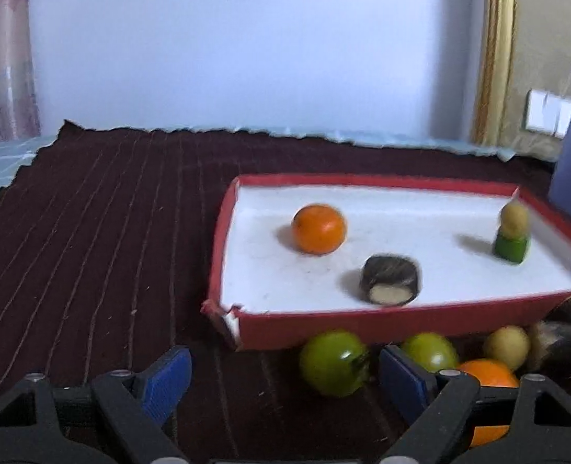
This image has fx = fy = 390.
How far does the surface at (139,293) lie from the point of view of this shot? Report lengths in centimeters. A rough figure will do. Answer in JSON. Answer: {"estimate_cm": 25}
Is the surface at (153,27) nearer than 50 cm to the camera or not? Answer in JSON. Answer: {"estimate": false}
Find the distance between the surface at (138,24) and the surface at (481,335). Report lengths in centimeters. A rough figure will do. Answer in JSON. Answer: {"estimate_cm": 103}
